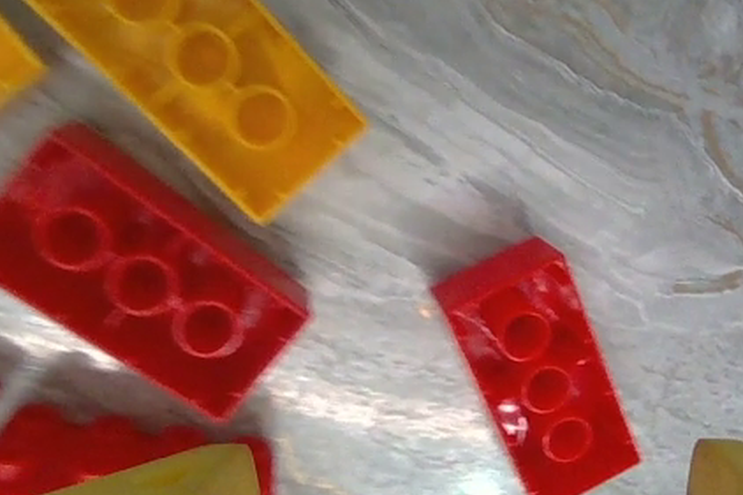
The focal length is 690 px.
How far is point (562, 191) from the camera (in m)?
0.183
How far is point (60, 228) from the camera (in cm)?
13.8
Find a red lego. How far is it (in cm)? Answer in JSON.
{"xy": [511, 307], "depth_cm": 16.4}
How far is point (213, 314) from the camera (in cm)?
15.1
